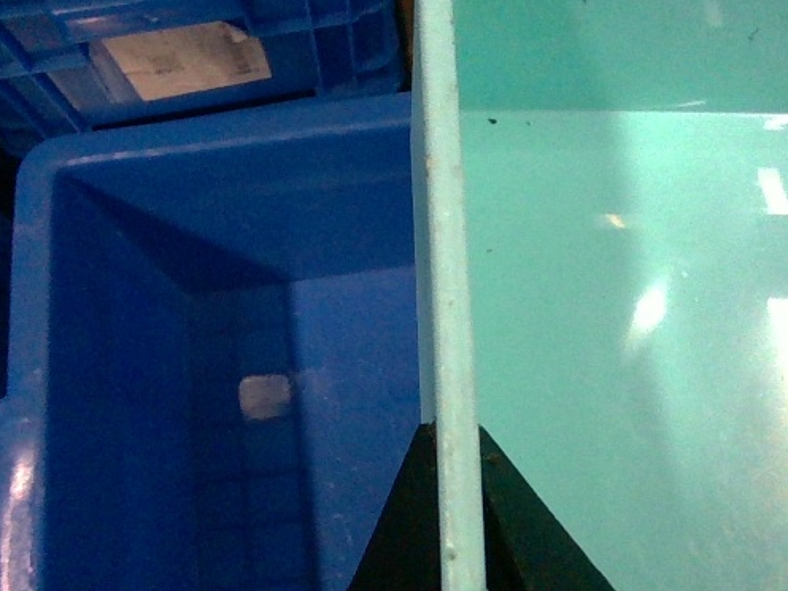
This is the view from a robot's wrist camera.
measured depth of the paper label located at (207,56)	17.1 inches
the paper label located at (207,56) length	4.0 inches
